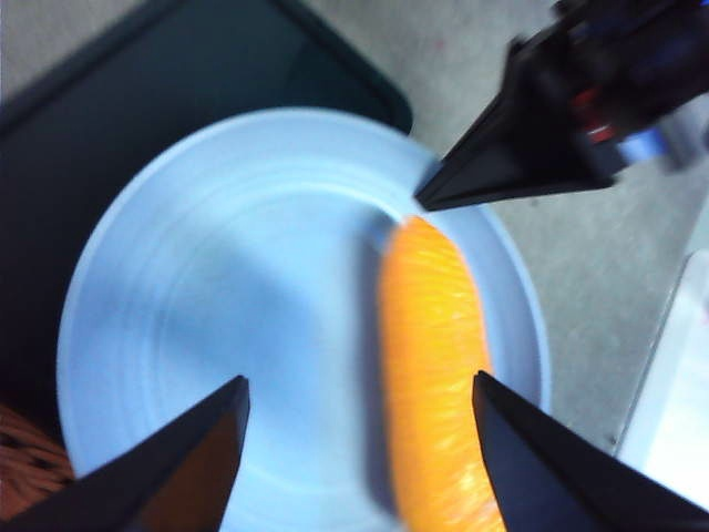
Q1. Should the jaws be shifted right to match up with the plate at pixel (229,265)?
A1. no

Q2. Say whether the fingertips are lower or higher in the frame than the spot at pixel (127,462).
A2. The fingertips are higher in the frame.

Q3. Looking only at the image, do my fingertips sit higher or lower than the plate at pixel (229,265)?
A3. In the image, the fingertips appear lower than the plate at pixel (229,265).

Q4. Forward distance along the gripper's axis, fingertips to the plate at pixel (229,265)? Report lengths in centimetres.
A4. 12.1 cm along the approach axis.

